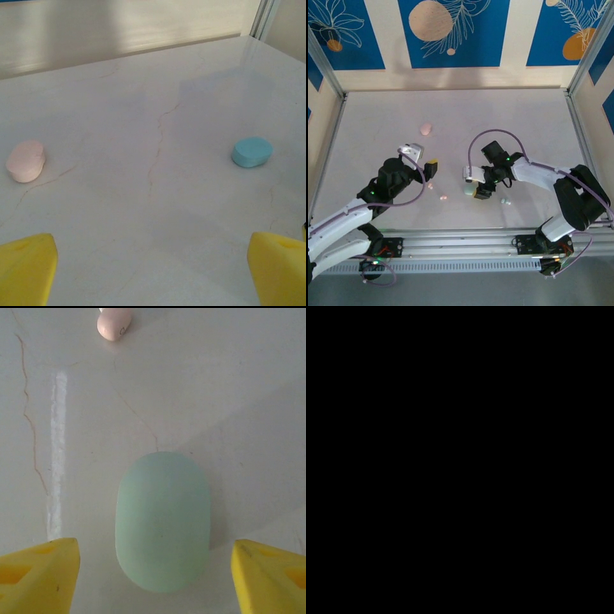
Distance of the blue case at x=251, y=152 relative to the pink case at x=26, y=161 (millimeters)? 304mm
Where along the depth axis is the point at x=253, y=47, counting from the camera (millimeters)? 696mm
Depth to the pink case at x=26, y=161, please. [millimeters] 312mm
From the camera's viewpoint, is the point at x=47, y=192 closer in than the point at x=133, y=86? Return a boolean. true
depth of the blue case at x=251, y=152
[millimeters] 358mm
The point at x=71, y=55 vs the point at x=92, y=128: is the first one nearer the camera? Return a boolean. false
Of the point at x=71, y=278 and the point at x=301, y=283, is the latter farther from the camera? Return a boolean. false
